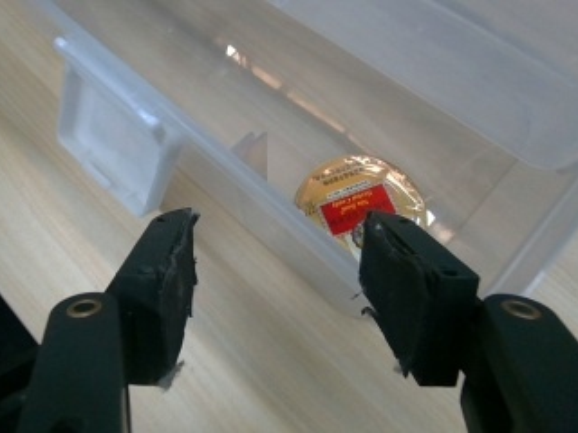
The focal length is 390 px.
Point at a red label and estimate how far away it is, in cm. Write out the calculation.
Position in the image: (342, 211)
Edge pixels: (326, 221), (389, 198)
Span in the image = √((389 - 326)² + (221 - 198)²) = 67 px
Actual span ≈ 3.6 cm
Distance = focal length × actual span / span in the image = 390 × 3.6 / 67 = 21.0 cm
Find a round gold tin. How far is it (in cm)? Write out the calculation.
Position in the image: (356, 184)
Edge pixels: (332, 235), (399, 168)
Span in the image = √((399 - 332)² + (235 - 168)²) = 95 px
Actual span ≈ 5.3 cm
Distance = focal length × actual span / span in the image = 390 × 5.3 / 95 = 21.8 cm
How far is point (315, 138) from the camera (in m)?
0.250
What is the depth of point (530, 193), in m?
0.233
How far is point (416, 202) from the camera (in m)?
0.206
